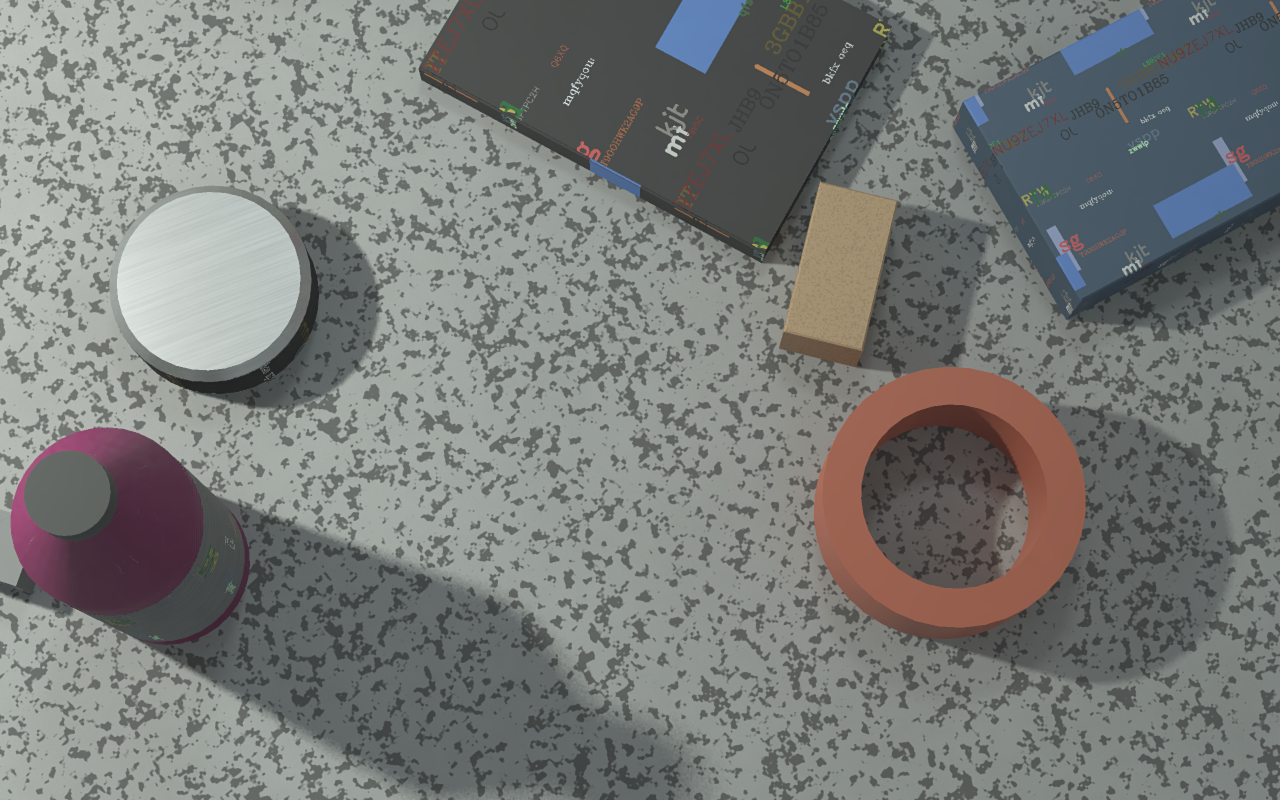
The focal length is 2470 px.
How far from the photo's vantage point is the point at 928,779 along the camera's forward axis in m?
1.033

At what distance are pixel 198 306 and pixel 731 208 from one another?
23.0 centimetres

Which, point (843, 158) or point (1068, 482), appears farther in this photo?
point (843, 158)

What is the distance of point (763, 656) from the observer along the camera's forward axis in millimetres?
1042

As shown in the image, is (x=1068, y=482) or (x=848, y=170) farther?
(x=848, y=170)

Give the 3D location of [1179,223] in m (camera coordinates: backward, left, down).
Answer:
(-1.041, -0.227, -0.074)

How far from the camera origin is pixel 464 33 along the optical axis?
3.533 feet

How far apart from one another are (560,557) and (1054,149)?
0.272 m

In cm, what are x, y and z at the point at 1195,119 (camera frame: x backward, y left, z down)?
(-105.0, -23.6, -11.9)

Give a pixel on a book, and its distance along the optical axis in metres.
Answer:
(670,94), 1.072 metres

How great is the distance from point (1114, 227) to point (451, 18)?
30.0 centimetres

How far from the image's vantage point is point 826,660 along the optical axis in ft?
3.419

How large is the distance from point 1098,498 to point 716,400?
16.9 centimetres

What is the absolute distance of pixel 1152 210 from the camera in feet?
3.420

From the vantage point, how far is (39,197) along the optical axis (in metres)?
1.079

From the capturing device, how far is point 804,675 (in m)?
1.041

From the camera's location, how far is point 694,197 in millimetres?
1063
